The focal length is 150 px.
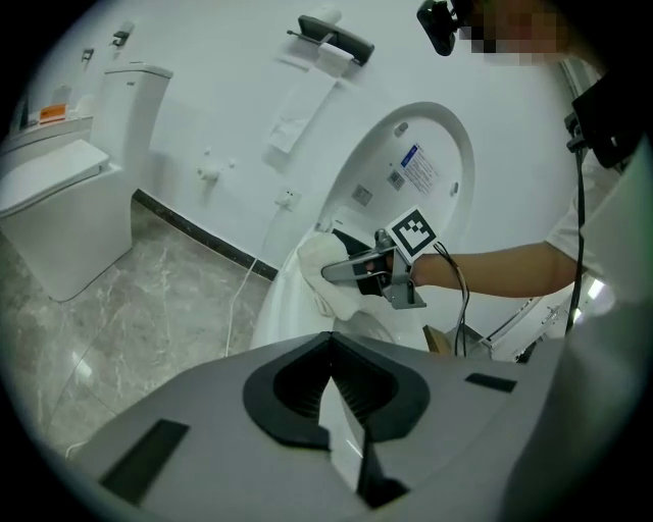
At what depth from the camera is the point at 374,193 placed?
0.380 metres

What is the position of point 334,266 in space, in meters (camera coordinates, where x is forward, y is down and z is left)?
(0.251, 0.011, -0.011)

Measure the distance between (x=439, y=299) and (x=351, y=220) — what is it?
0.931 metres

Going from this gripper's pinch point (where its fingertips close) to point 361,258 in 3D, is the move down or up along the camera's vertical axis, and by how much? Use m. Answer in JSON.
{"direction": "up", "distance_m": 0.056}

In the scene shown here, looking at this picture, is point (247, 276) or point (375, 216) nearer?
point (375, 216)

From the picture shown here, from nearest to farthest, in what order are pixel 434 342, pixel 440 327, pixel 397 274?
pixel 397 274 < pixel 434 342 < pixel 440 327

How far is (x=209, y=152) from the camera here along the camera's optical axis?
1.558ft

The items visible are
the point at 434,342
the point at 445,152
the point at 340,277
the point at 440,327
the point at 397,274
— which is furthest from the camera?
the point at 440,327

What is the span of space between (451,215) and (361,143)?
1.265 ft

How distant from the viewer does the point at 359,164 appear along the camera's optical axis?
34.0 cm

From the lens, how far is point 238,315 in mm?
575

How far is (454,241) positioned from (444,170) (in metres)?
0.226

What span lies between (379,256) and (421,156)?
1.235 feet

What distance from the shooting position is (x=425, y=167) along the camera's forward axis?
0.369 metres

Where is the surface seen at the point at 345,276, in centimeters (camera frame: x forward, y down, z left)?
(24.7, 2.7, -3.0)

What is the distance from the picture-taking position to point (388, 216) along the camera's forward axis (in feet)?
1.352

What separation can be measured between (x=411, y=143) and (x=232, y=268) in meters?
0.901

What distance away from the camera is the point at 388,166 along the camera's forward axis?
0.356m

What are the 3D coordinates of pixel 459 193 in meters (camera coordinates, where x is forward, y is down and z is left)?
(0.393, -0.222, -0.439)

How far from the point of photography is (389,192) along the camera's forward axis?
1.262ft

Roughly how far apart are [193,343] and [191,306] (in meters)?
0.149

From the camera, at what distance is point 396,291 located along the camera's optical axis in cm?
23.2

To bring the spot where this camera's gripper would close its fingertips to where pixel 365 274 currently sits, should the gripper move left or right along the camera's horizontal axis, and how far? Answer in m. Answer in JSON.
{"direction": "right", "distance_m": 0.052}

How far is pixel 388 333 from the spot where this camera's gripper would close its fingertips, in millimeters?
303

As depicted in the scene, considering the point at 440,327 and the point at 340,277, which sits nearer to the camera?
the point at 340,277

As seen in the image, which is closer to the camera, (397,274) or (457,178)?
(397,274)

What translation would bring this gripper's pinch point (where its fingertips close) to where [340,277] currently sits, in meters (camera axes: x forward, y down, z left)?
(0.141, -0.024, -0.014)
